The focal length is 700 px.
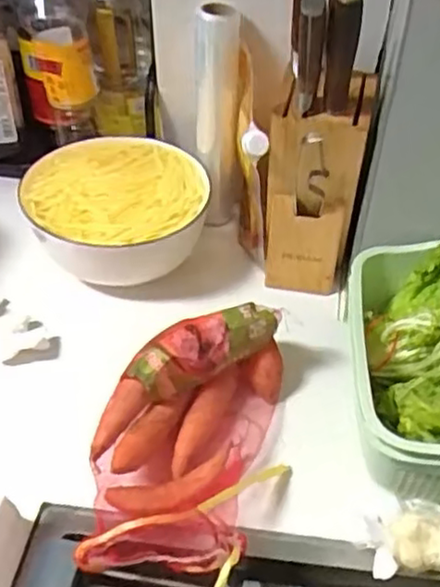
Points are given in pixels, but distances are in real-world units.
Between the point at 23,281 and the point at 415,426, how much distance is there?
0.515 meters

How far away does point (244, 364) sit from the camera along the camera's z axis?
2.165 feet

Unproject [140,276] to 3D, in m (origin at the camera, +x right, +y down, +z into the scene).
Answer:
(-0.084, -0.017, 0.745)

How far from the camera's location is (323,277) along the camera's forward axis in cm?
76.7

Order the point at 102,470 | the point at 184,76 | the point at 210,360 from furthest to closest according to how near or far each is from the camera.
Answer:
the point at 184,76, the point at 210,360, the point at 102,470

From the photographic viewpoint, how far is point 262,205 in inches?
29.38

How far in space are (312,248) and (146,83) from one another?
0.281 metres

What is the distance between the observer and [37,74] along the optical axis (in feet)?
2.745

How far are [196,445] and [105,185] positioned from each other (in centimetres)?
31.5

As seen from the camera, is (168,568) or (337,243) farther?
(337,243)

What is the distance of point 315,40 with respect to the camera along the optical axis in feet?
1.889

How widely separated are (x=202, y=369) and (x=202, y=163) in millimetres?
285

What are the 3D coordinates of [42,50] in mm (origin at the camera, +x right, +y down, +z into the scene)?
(-197, -270, 802)

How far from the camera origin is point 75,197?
73.2 cm

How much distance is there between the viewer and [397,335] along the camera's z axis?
596 millimetres

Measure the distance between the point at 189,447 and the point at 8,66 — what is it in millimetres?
537

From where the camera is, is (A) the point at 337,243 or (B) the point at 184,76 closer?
(A) the point at 337,243

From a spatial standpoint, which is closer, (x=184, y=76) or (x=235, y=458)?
(x=235, y=458)

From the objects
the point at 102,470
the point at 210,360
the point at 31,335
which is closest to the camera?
the point at 102,470

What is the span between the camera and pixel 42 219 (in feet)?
2.382

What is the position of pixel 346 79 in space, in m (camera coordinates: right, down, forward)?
(0.112, -0.189, 0.618)

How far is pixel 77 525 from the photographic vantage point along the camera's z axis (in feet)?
1.882

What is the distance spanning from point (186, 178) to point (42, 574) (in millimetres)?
428
